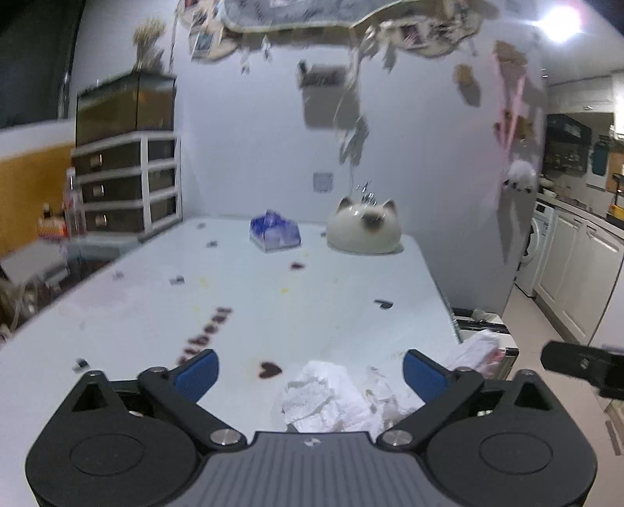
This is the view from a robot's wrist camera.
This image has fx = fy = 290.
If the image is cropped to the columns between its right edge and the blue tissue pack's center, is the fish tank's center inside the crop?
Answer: No.
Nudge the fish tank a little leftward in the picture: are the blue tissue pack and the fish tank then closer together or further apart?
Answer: Further apart.
